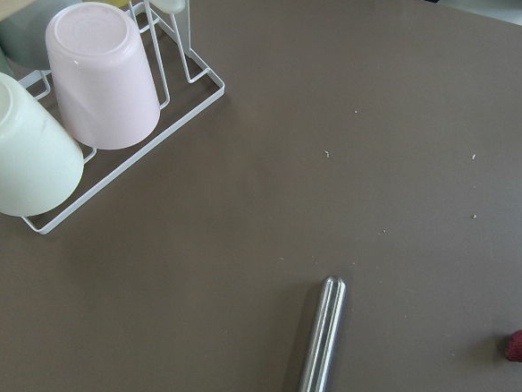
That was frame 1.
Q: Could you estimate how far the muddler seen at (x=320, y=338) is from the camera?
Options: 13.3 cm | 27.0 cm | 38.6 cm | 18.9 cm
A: 38.6 cm
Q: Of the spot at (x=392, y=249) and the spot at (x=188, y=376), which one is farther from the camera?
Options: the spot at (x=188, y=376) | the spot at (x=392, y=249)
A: the spot at (x=392, y=249)
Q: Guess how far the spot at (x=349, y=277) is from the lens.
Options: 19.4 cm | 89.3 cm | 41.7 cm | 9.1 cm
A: 41.7 cm
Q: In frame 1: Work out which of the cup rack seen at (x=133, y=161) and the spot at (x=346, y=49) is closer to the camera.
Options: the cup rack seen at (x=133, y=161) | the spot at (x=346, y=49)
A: the cup rack seen at (x=133, y=161)
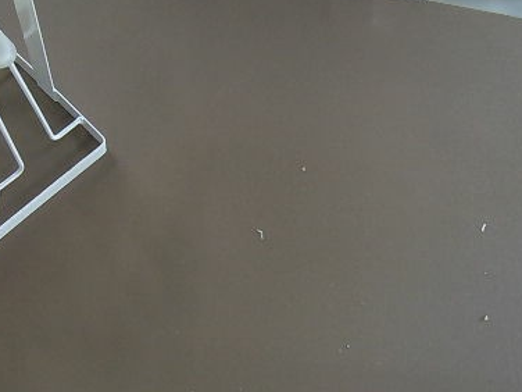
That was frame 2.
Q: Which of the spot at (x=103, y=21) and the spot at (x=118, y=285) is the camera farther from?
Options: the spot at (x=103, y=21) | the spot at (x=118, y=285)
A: the spot at (x=103, y=21)
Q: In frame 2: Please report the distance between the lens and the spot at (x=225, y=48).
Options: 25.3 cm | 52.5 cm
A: 52.5 cm
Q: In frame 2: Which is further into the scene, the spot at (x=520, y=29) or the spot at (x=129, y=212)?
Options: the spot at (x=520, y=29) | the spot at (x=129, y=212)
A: the spot at (x=520, y=29)
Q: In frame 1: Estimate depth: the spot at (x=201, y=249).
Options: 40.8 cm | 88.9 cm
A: 40.8 cm
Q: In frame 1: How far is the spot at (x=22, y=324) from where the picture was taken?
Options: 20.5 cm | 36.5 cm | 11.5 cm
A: 36.5 cm
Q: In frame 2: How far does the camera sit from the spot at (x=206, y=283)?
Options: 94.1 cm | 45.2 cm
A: 45.2 cm
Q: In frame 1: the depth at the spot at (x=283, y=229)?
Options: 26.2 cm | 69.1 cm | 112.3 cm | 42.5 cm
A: 42.5 cm
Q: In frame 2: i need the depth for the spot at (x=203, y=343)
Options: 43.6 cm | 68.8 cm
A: 43.6 cm
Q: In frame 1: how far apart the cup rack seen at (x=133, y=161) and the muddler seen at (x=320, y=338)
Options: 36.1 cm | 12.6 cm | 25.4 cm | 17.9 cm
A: 25.4 cm
